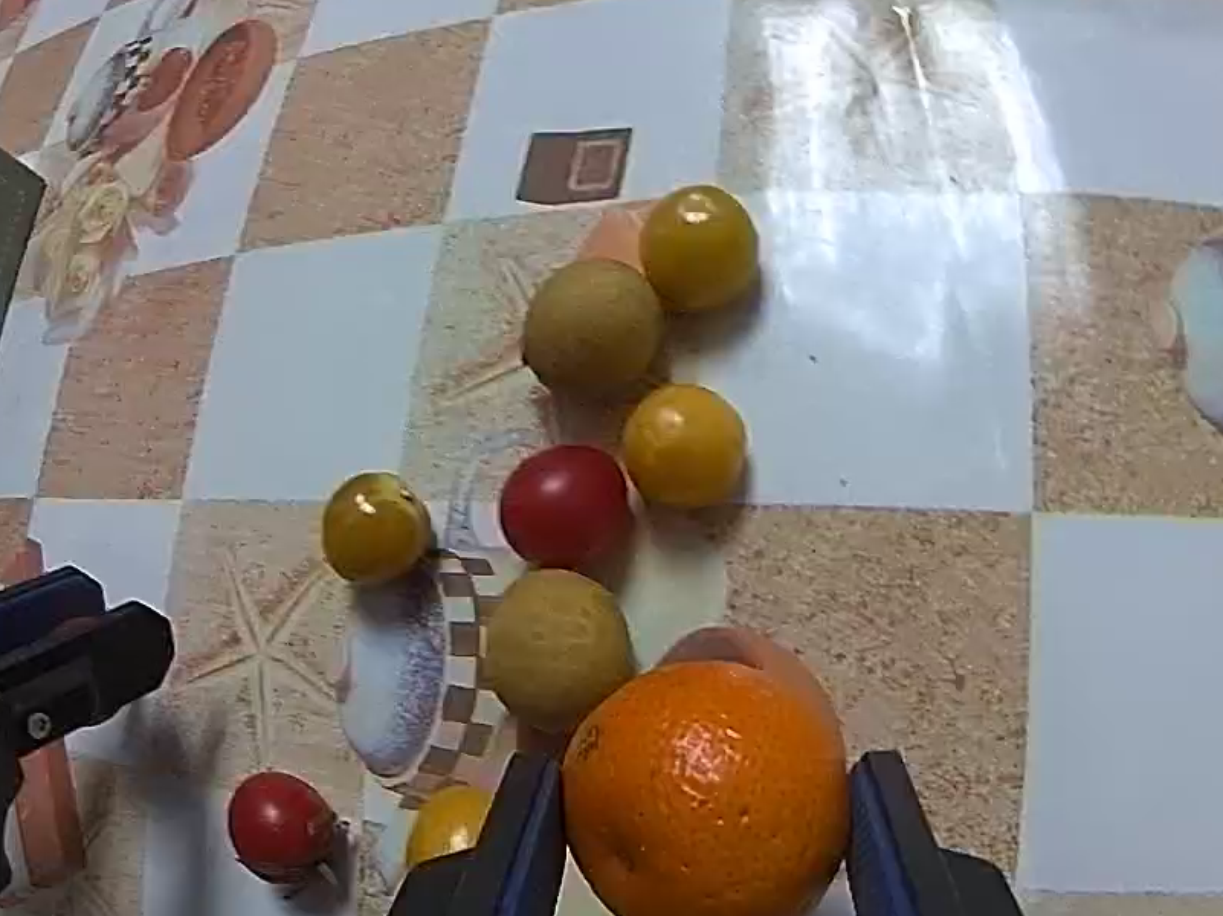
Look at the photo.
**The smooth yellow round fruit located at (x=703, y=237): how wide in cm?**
around 2.2 cm

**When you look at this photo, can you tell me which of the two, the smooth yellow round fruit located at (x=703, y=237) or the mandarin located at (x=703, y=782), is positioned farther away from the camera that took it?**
the smooth yellow round fruit

